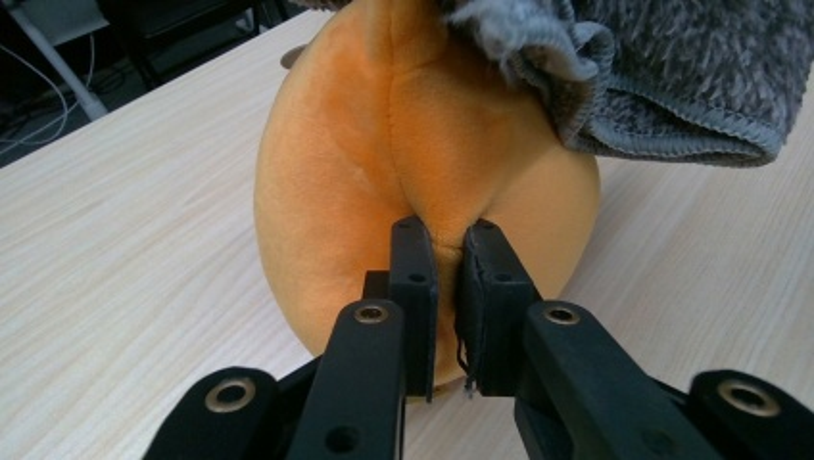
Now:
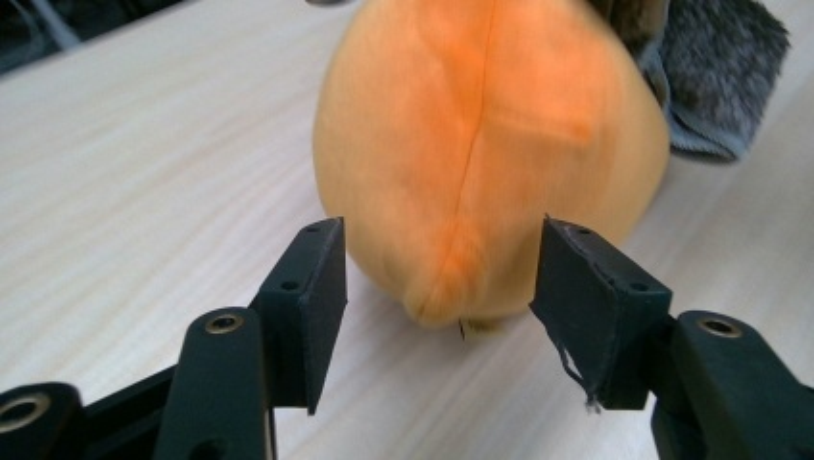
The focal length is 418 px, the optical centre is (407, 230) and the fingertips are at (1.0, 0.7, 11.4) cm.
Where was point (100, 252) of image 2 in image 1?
[83, 323]
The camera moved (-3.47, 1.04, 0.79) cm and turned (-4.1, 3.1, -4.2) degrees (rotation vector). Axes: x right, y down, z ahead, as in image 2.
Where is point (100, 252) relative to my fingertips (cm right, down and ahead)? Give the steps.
Match in image 1: (83, 323)
Lens distortion: small
Corrected for the turn = (83, 323) rotated by (4.1, -3.1, 4.2) degrees = (44, 270)
Parallax in x = 44 - 100 = -56 px
Pixels from centre = 44 - 407 = -363 px
Depth = (focal length × move right - pixels from centre × move ahead) / parallax = (418 × (-3.47) - (-363) × 0.79) / (-56) = (-1450.46 - (-286.77)) / (-56) = -1163.69 / (-56) = 20.8 cm
Right of the camera ≈ -15.5 cm
Down from the camera ≈ 1.1 cm
From the fingertips = (right, down, depth) - fingertips = (-15.5, 1.1, 20.8) - (1.0, 0.7, 11.4) = (-16.5, 0.4, 9.4) cm
Is that point where the fingertips would close? no
